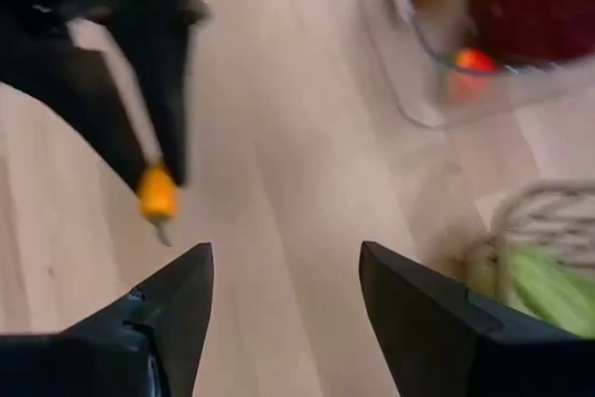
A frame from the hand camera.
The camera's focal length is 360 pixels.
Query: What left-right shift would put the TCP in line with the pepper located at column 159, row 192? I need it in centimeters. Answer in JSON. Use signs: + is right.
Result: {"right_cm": -4.9}
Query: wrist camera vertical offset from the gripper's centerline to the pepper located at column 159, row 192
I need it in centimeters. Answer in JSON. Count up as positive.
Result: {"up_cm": 0.5}
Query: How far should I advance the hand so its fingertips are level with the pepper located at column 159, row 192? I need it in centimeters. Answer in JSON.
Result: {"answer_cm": 4.5}
